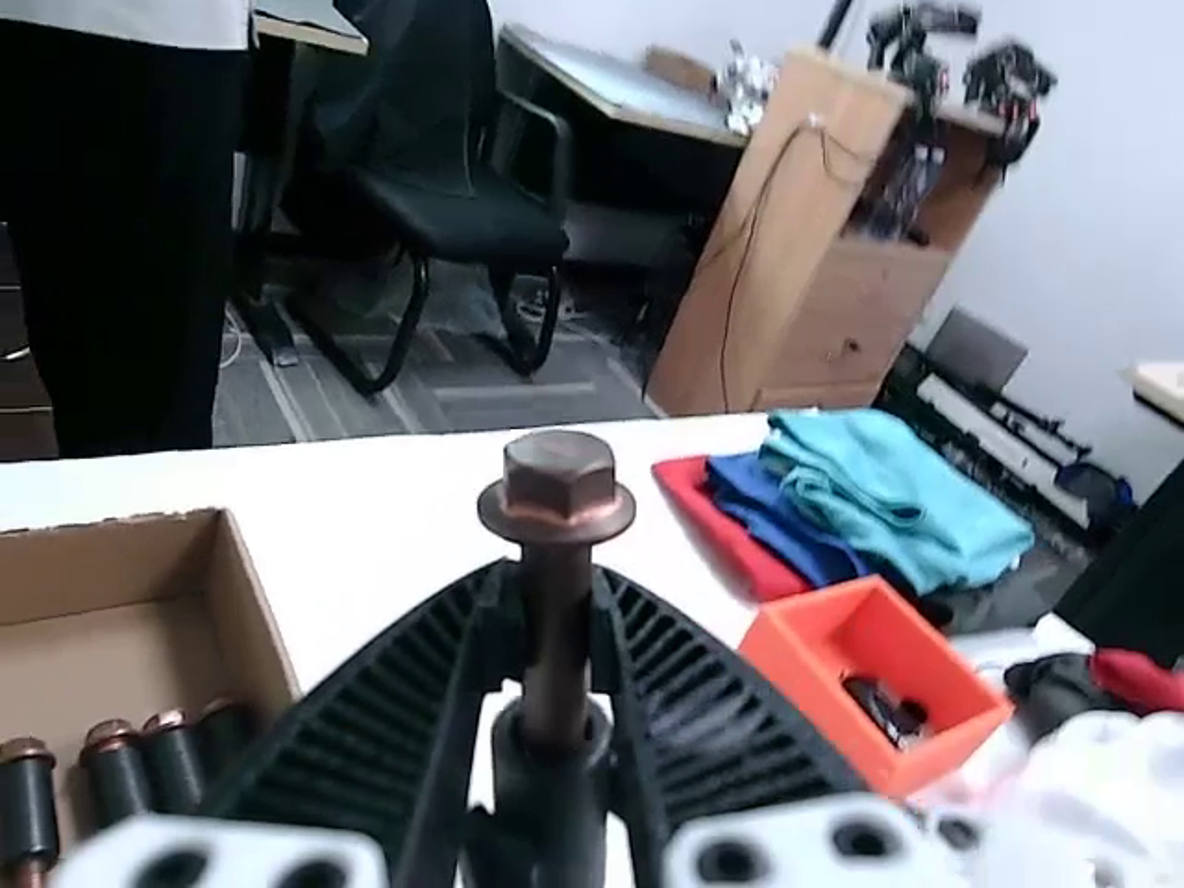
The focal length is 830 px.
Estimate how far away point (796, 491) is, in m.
0.536
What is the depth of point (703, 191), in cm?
245.5
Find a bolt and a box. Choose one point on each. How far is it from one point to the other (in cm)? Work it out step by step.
Bolt: pixel (557, 504), depth ≈ 11.0 cm
Box: pixel (824, 637), depth ≈ 49.5 cm
Offset in the image plane ≈ 17.7 cm
Depth offset = 49.5 - 11.0 = 38.5 cm
Straight-line distance = √(offset in the image plane² + depth offset²) = √(17.7² + 38.5²) = 42.4 cm
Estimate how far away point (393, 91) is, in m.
1.694
